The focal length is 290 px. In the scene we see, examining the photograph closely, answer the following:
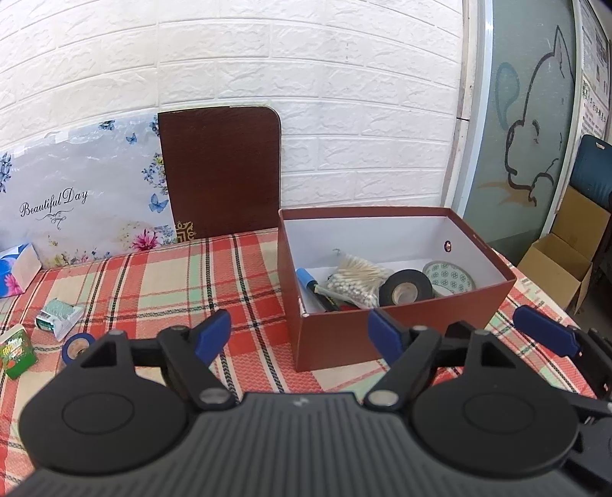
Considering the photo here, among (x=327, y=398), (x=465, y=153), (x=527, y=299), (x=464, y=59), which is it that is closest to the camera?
(x=327, y=398)

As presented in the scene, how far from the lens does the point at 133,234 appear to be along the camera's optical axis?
18.36 inches

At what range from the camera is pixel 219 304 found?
0.378 meters

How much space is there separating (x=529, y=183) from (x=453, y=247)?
841 millimetres

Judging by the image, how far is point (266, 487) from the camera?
3.5cm

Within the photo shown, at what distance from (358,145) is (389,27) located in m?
0.279

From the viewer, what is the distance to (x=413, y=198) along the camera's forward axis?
2.276 ft

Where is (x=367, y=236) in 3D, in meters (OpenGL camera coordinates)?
(0.104, 0.016, -0.425)

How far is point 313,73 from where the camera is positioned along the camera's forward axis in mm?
457

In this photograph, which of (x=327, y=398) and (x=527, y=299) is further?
(x=527, y=299)

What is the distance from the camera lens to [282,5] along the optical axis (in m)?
0.368

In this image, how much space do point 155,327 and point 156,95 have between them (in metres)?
0.366

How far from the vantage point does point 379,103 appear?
0.529 m

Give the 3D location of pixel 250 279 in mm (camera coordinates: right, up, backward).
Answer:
(-71, -48, -420)

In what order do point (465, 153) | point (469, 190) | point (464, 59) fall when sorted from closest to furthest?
point (464, 59), point (465, 153), point (469, 190)

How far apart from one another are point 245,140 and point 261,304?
27.8 cm

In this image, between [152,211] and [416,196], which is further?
[416,196]

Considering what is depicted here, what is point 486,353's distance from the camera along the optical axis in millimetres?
77

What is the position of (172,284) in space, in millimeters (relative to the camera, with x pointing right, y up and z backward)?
(-192, -56, -403)

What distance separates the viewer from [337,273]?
370 millimetres

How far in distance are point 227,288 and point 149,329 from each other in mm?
129

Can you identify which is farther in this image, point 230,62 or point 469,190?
point 469,190

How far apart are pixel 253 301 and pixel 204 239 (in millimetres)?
191
